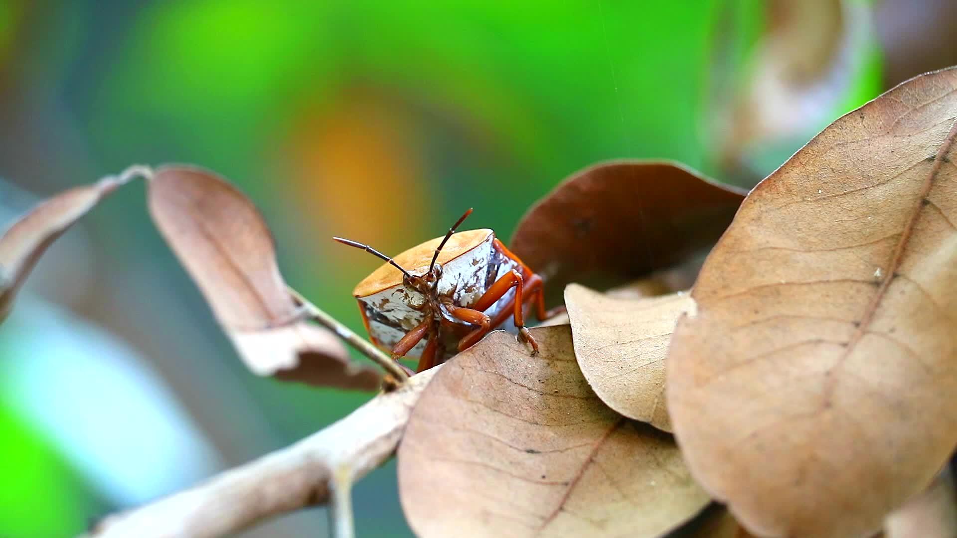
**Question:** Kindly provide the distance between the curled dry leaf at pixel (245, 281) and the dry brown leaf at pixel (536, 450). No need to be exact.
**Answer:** I'd say 42 mm.

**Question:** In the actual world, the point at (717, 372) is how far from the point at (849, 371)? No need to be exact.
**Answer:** I get 11 mm.

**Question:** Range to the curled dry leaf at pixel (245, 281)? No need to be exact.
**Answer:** Close to 112 mm.

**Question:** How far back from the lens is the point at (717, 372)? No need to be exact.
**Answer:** Its depth is about 84 mm.

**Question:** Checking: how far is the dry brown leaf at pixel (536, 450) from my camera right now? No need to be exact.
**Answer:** It's roughly 93 mm from the lens.

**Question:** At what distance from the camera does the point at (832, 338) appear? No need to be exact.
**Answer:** I'd estimate 85 mm.

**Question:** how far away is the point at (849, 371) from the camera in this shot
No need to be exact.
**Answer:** The camera is 82 mm from the point at (849, 371).

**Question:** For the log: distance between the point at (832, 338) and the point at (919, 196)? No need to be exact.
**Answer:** Somewhere around 19 mm.

